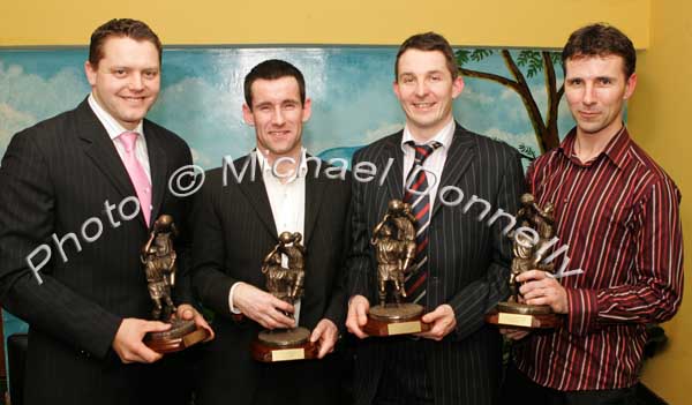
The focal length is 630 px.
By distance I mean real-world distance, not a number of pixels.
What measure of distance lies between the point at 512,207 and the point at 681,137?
54.5 inches

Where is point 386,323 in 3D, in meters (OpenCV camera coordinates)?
(0.14, 0.43, 2.23)

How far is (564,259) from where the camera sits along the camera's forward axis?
2377mm

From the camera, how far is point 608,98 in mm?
2352

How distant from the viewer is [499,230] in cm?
245

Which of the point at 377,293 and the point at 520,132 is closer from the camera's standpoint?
the point at 377,293

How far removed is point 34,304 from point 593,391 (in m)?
2.03

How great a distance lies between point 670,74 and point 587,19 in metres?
0.56

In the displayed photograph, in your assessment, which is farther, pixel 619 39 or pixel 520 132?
pixel 520 132

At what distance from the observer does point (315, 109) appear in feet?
11.7

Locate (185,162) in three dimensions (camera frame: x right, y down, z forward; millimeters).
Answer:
(-667, -167, 2609)

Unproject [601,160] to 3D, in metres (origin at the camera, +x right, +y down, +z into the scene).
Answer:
(0.97, -0.16, 2.38)

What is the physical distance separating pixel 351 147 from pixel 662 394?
2209 millimetres

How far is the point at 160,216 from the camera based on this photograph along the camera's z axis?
89.3 inches

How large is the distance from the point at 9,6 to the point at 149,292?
1997mm

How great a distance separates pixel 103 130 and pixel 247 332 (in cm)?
94

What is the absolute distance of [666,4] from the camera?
11.1 ft

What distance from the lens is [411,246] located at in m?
2.34

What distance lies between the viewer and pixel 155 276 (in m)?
2.27

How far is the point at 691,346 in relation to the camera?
326 centimetres
